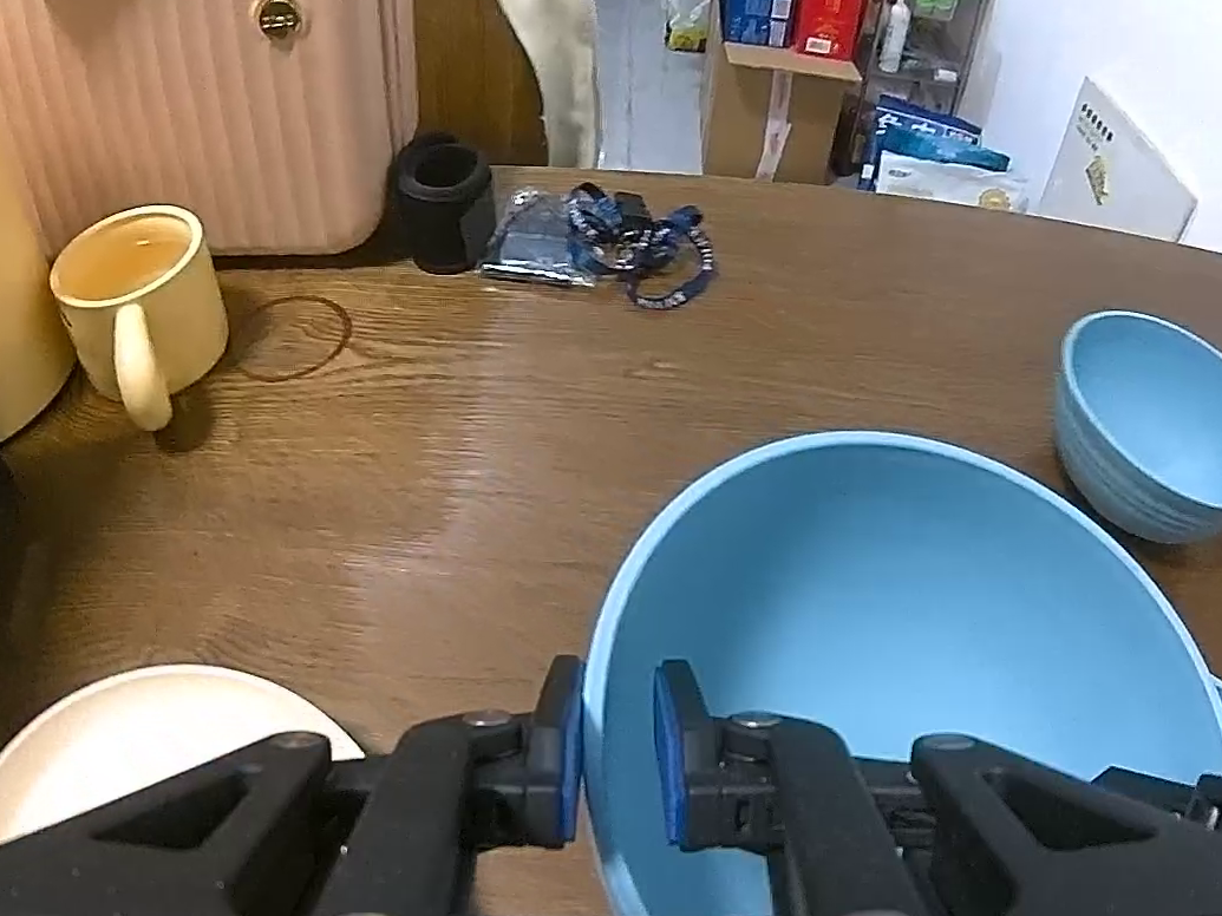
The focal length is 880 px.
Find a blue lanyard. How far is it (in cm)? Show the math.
Location: (618, 242)
Edge pixels: (572, 235), (714, 267)
Size in the image = sqrt((714 - 572)^2 + (267 - 235)^2) = 146 px
Real size: about 9.5 cm
Distance = focal length * real size / size in the image = 880 * 9.5 / 146 = 57.3 cm
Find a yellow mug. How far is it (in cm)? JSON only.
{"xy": [139, 295], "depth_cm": 40.2}
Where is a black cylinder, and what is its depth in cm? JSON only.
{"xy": [448, 210], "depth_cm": 50.7}
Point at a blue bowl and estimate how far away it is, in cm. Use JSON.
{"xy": [1169, 439], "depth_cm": 46.7}
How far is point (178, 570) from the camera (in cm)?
38.5
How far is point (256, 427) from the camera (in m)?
0.448
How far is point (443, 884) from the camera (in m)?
0.067
